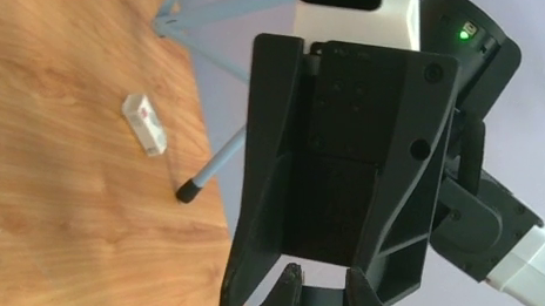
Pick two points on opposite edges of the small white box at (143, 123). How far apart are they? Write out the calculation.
Real size: about 6.3 cm
Edges: (129, 94), (159, 154)
Size in the image = sqrt((159 - 129)^2 + (154 - 94)^2) = 67 px
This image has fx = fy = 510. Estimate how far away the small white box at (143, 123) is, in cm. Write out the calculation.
Distance = focal length * real size / size in the image = 510 * 6.3 / 67 = 48.0 cm
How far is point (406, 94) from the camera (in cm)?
20.5
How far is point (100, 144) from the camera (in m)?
0.412
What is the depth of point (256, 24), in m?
0.798
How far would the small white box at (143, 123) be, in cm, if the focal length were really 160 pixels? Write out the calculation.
Distance = focal length * real size / size in the image = 160 * 6.3 / 67 = 15.0 cm
